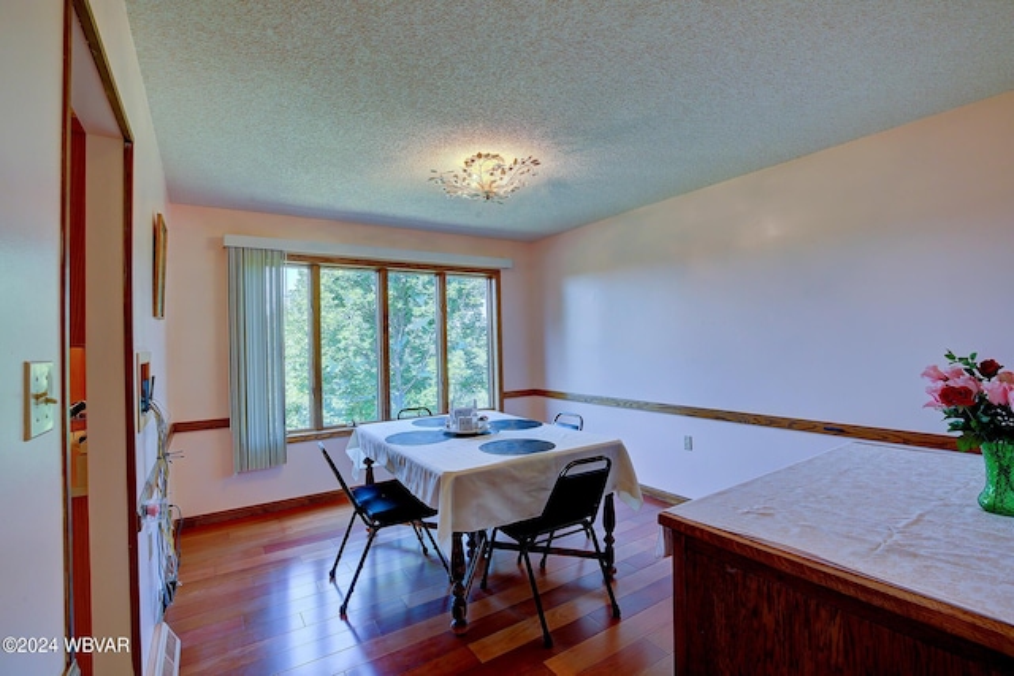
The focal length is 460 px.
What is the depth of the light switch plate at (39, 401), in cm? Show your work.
Endpoints: (39, 360), (39, 437)
Actual size ≈ 11.4 cm
Size in pixels = 437 − 360 = 77 px
Depth = focal length × actual size / size in pixels = 460 × 11.4 / 77 = 68.1 cm
